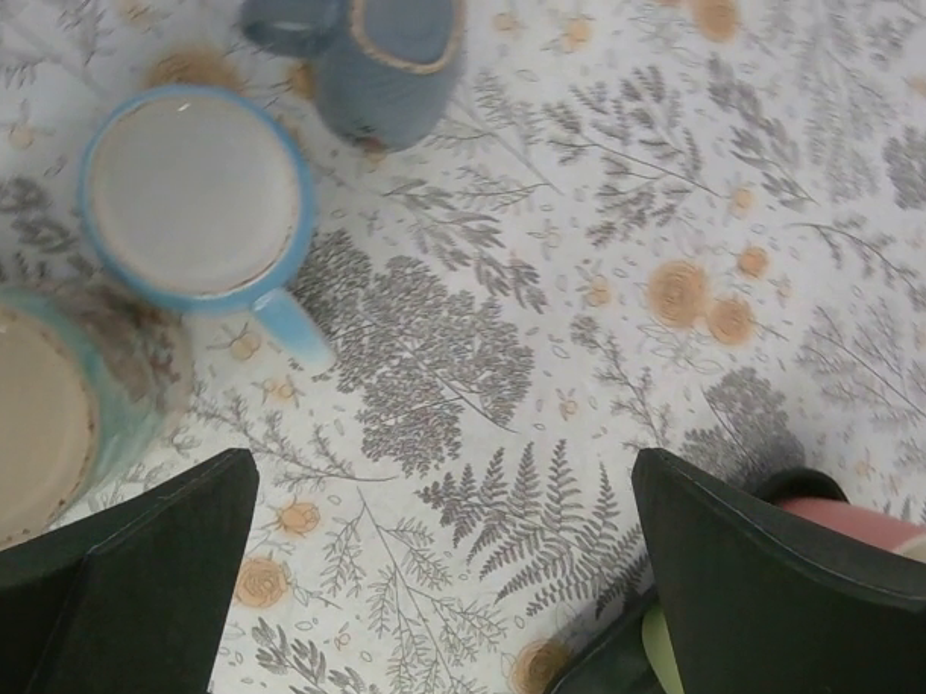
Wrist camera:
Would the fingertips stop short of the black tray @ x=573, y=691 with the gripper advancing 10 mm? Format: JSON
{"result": true}
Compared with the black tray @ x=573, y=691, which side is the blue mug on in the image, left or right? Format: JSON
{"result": "left"}
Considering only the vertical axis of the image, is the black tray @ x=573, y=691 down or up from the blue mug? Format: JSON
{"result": "down"}
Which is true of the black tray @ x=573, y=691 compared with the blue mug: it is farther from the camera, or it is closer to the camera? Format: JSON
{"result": "farther"}
